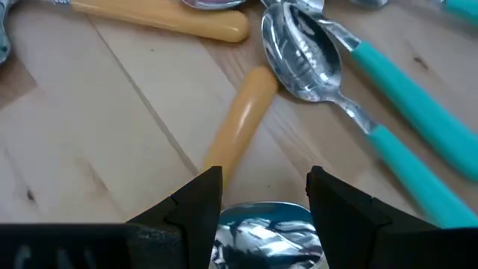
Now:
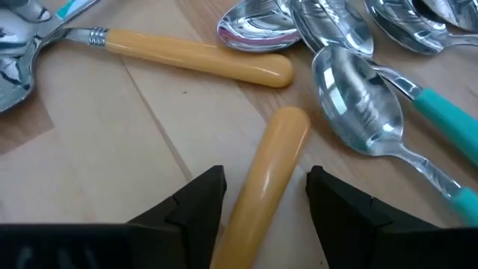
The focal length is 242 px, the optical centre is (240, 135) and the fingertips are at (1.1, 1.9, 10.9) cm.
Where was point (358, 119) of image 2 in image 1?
[296, 67]
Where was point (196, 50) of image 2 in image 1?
[159, 8]
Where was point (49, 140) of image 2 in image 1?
[36, 100]
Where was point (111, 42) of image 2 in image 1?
[77, 3]
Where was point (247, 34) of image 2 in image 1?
out of view
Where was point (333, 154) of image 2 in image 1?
[282, 102]
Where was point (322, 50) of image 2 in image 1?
[271, 6]
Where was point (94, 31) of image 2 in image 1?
out of view
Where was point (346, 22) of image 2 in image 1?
out of view
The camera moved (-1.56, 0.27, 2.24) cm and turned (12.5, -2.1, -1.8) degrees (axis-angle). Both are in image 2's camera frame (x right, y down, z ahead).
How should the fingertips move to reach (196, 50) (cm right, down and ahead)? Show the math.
Same point in image 1: (159, 8)
Lens distortion: small
Corrected for the turn = (159, 8) rotated by (-12.5, 2.1, 1.8) degrees = (178, 68)
Disparity in x = 178 - 196 = -18 px
Pixels from centre = 178 - 240 = -62 px
Depth = (focal length * move right - pixels from centre * move ahead) / disparity = (242 * (-1.56) - (-62) * 2.24) / (-18) = (-377.52 - (-138.88)) / (-18) = -238.64 / (-18) = 13.3 cm
Right of the camera = (x - centre x) * depth / focal length = (196 - 240) * 13.3 / 242 = -2.4 cm
Down from the camera = (y - centre y) * depth / focal length = (50 - 135) * 13.3 / 242 = -4.7 cm
Offset = (right, down, depth) - fingertips = (-2.4, -4.7, 13.3) - (1.1, 1.9, 10.9) = (-3.5, -6.6, 2.4) cm
If I closed now, would that point be between the fingertips? no
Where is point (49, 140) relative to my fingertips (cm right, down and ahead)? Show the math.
Same point in image 1: (36, 100)
Lens distortion: small
Corrected for the turn = (36, 100) rotated by (-12.5, 2.1, 1.8) degrees = (53, 147)
Disparity in y = 147 - 140 = 7 px, too small to triangulate
Depth by eye ≈ 11.4 cm
Right of the camera = (x - centre x) * depth / focal length = (49 - 240) * 11.4 / 242 = -9.0 cm
Down from the camera = (y - centre y) * depth / focal length = (140 - 135) * 11.4 / 242 = 0.2 cm
Offset = (right, down, depth) - fingertips = (-9.0, 0.2, 11.4) - (1.1, 1.9, 10.9) = (-10.1, -1.7, 0.5) cm
If I closed now, would that point be between the fingertips? no
